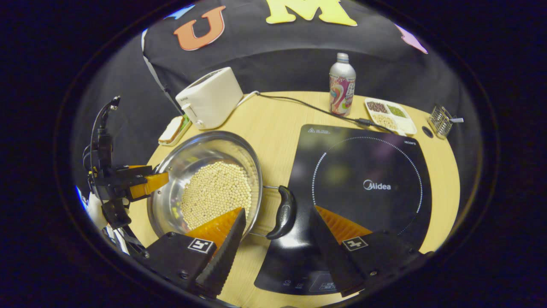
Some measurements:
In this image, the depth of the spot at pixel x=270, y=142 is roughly 327 mm.
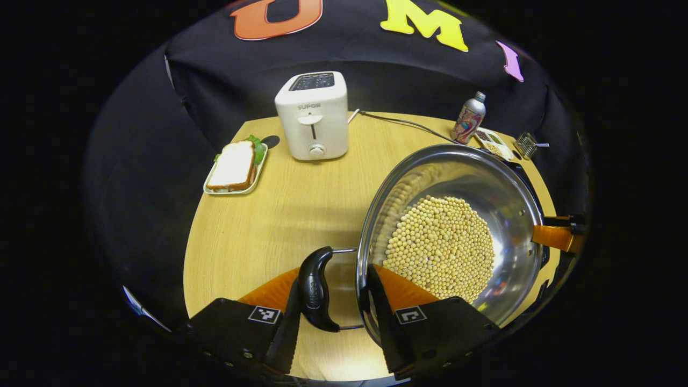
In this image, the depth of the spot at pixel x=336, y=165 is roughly 287 mm.
